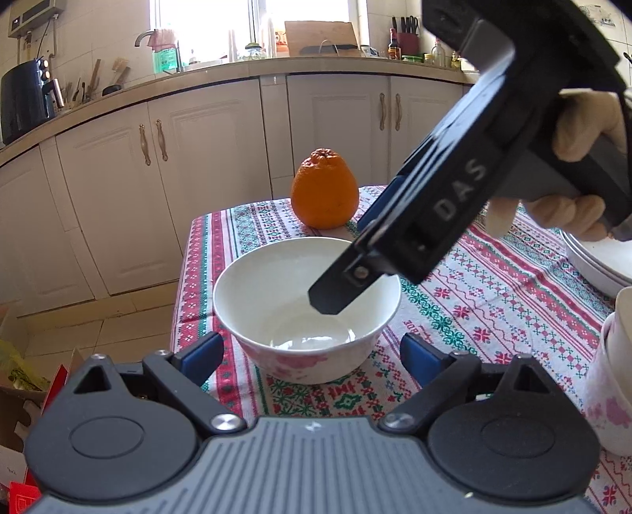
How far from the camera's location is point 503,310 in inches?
8.40

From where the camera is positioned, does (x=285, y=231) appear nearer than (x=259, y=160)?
Yes

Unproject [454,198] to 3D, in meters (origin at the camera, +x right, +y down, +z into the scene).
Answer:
(0.041, -0.019, 0.076)

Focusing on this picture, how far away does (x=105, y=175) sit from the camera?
2.571 feet

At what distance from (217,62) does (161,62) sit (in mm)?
268

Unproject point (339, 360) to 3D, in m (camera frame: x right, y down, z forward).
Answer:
(0.013, 0.046, 0.140)

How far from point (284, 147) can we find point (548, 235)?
2.743 ft

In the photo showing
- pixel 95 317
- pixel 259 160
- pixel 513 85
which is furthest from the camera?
pixel 95 317

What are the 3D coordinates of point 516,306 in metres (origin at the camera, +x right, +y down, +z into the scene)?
(0.180, 0.036, 0.215)

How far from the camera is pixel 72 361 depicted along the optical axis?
41.1 cm

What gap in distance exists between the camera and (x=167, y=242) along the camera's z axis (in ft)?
3.222

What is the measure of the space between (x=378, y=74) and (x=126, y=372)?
111.1cm

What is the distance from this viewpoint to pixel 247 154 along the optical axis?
0.915 m

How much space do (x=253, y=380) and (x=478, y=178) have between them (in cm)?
16.8

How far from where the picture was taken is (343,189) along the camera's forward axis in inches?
12.62

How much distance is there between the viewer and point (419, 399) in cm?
6.7

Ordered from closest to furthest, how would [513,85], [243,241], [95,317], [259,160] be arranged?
1. [513,85]
2. [243,241]
3. [259,160]
4. [95,317]

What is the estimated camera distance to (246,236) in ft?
1.137

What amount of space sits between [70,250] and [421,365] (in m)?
1.238

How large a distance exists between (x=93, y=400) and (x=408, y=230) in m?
0.100

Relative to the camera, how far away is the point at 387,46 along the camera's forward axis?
1.209m

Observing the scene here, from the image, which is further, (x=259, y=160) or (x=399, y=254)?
(x=259, y=160)
